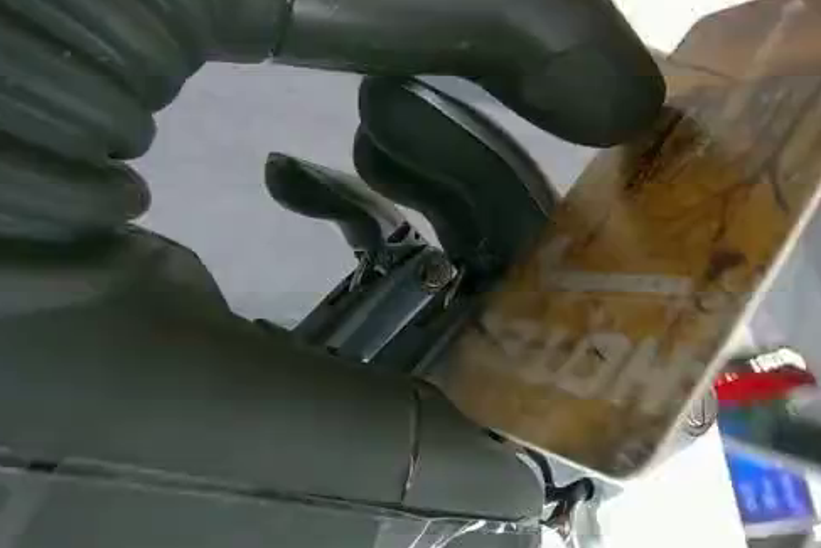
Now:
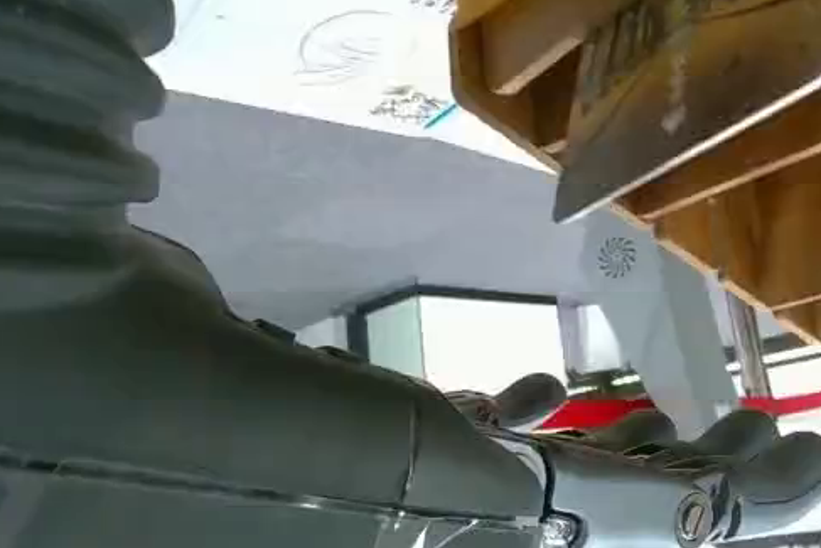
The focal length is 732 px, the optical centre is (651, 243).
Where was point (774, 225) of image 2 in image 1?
out of view
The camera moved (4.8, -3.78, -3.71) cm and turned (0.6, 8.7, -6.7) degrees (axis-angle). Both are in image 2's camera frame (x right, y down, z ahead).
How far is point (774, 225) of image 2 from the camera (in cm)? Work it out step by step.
Match in image 1: out of view, so can't triangulate
Depth ≈ 21.5 cm
